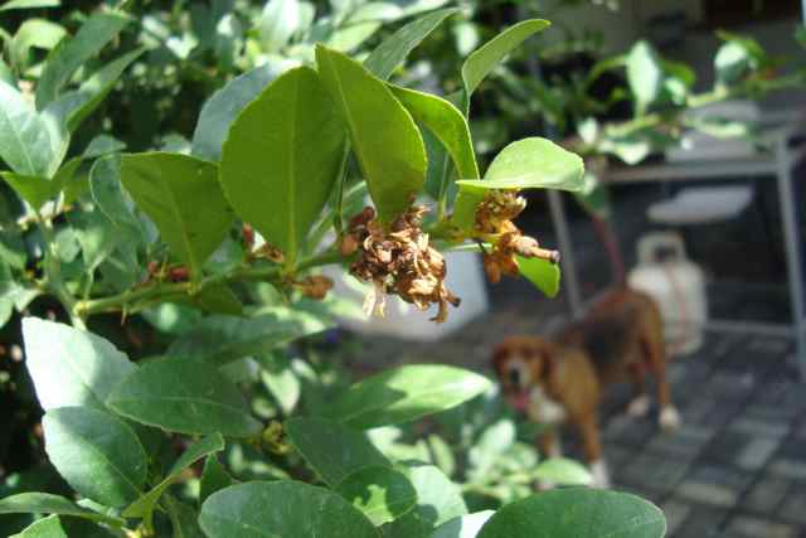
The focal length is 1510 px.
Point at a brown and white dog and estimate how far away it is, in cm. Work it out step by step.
Position in the image: (588, 371)
Edge pixels: (520, 411), (661, 328)
Apparent span = √((661 - 520)² + (411 - 328)²) = 164 px
Actual span ≈ 50.8 cm
Distance = focal length × actual span / apparent span = 1510 × 50.8 / 164 = 467.7 cm
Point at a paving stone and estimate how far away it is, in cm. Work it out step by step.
Position in the image: (714, 485)
Edge pixels: (676, 489), (748, 483)
Apparent span = √((748 - 676)² + (489 - 483)²) = 72 px
Actual span ≈ 21.5 cm
Distance = focal length × actual span / apparent span = 1510 × 21.5 / 72 = 450.9 cm
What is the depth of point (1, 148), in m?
2.212
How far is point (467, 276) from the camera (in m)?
6.341
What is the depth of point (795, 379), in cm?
510.7
